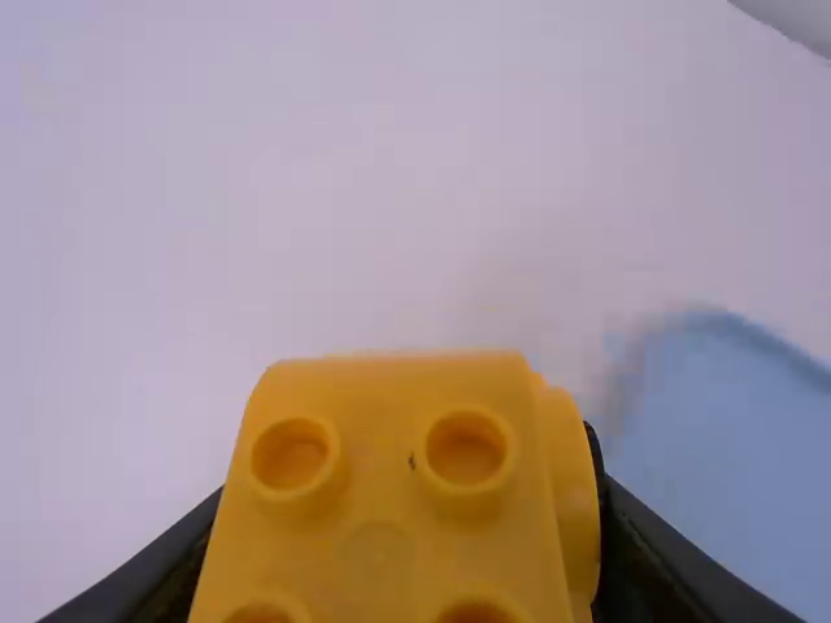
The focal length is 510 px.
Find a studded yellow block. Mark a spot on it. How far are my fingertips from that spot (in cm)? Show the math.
Where the fingertips would meet: pixel (420, 504), depth ≈ 9.5 cm
Studded yellow block: pixel (405, 487), depth ≈ 6.4 cm
Ahead = object depth − fingertip depth = 6.4 − 9.5 = -3.1 cm
Right of the fingertips ≈ -0.2 cm
Down from the fingertips ≈ -1.4 cm
Total distance = √(ahead² + right² + down²) = √((-3.1)² + (-0.2)² + (-1.4)²) = 3.4 cm
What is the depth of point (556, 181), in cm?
22.2
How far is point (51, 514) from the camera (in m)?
0.16
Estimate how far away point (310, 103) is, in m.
0.21
